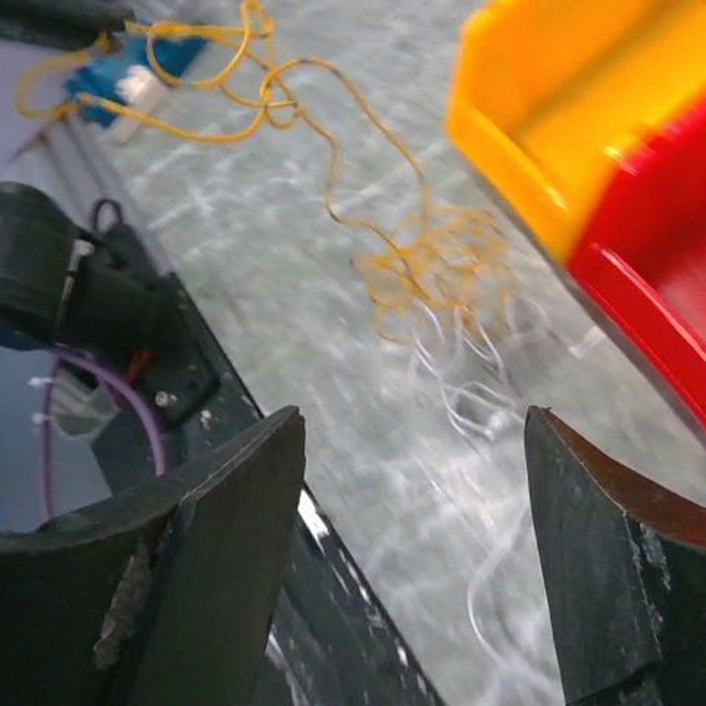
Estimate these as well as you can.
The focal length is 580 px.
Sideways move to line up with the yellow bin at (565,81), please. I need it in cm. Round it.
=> Right by 8 cm
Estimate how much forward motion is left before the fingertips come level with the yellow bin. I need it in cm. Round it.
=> 27 cm
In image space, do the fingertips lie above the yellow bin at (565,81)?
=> No
